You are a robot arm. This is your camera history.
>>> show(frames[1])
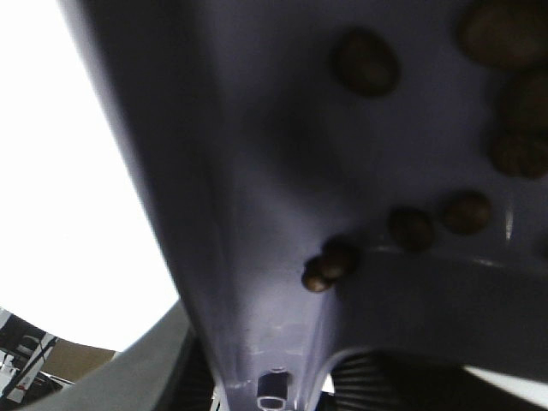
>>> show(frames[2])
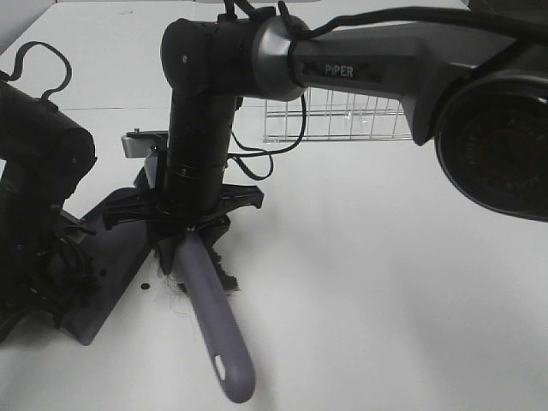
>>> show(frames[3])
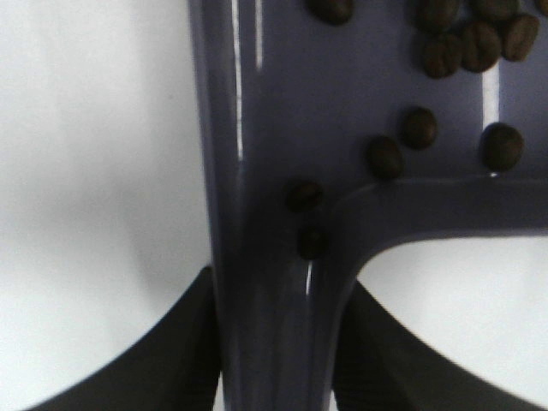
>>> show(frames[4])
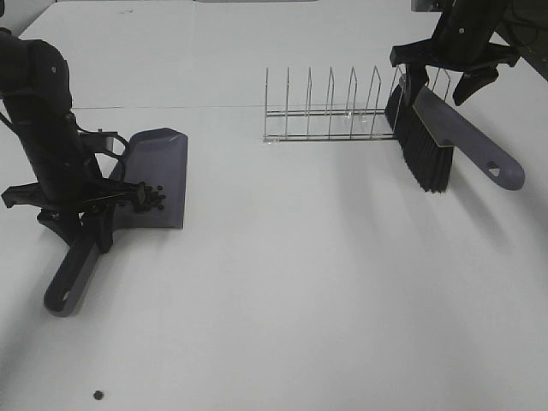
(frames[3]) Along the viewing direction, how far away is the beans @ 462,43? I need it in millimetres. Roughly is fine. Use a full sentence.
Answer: In camera coordinates, the beans @ 462,43 have a depth of 111 millimeters.
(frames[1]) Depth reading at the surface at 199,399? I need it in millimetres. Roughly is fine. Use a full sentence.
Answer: The depth of the surface at 199,399 is 87 millimeters.
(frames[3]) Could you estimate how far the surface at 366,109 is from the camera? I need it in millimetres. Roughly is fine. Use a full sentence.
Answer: The scene depth at the surface at 366,109 is 119 millimeters.
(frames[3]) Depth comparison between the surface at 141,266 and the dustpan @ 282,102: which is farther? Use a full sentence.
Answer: From the camera's viewpoint, the farther of the surface at 141,266 and the dustpan @ 282,102 is the surface at 141,266.
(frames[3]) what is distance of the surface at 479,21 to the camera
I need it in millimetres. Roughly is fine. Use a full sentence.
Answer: The surface at 479,21 sits 109 millimeters from the camera.
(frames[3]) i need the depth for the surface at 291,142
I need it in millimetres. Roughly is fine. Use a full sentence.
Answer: The surface at 291,142 appears at a camera distance of 121 millimeters.
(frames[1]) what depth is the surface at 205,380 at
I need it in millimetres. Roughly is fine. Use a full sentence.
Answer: The surface at 205,380 appears at a camera distance of 94 millimeters.
